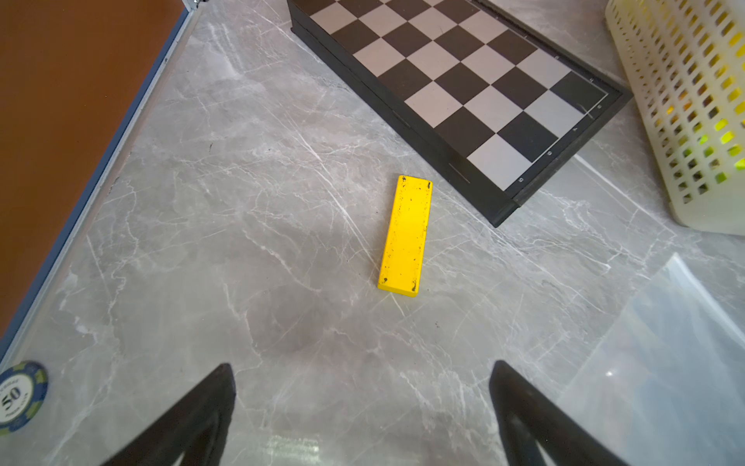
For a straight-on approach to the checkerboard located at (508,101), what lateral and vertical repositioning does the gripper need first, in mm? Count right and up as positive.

[123, 79]

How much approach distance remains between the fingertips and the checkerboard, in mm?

183

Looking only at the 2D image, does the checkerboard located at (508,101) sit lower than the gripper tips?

no

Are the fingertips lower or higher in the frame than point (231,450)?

higher

